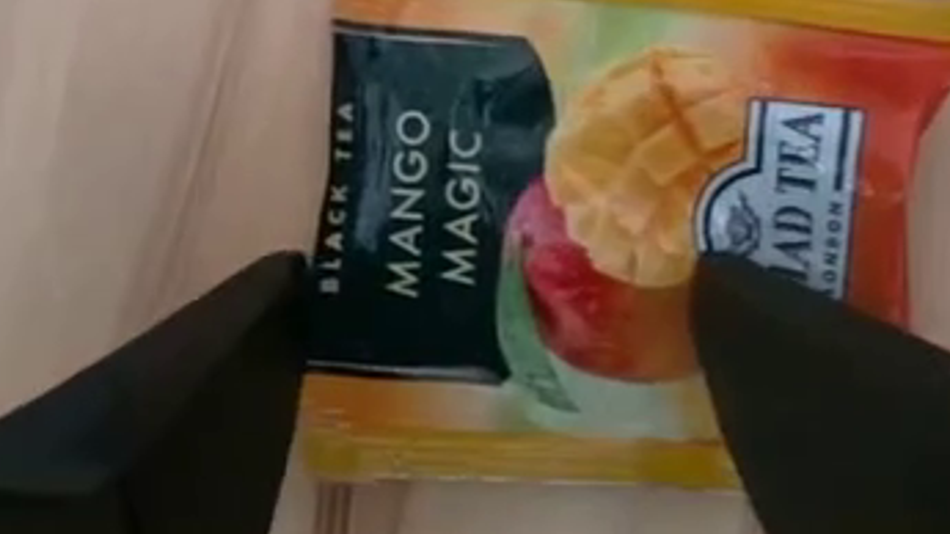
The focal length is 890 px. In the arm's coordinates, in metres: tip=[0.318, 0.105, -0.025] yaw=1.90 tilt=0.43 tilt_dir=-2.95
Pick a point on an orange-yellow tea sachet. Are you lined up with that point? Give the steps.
Orange-yellow tea sachet: pixel (612, 119)
Where the gripper would land: (507, 298)
Gap right in the image ≈ 0.006 m
Gap up in the image ≈ 0.019 m
Image right, in the arm's axes = (cos(yaw), sin(yaw)) = (cos(1.90), sin(1.90)) = (-0.323, 0.946)
Image up, in the arm's axes = (-sin(yaw), cos(yaw)) = (-0.946, -0.323)
Move = gap right · image right + gap up · image up = 0.006 · (-0.323, 0.946) + 0.019 · (-0.946, -0.323) = (-0.020, 0.000) m
New position = tip + move = (0.318, 0.105) + (-0.020, 0.000) = (0.298, 0.105) m
Length of the move = √((-0.020)² + 0.000²) = 0.02000 m
Lined up (within 0.02 m)? 0.02000 ≥ 0.02, so no
